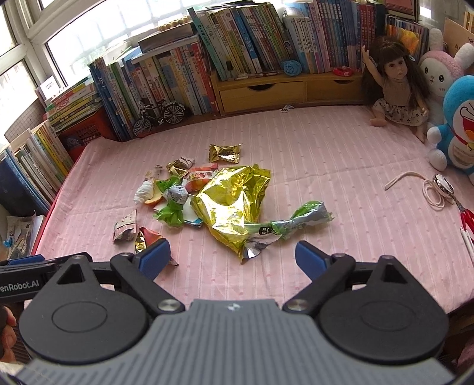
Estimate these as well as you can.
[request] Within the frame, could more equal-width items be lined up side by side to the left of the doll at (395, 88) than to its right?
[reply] yes
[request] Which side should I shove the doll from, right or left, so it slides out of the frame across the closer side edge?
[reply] left
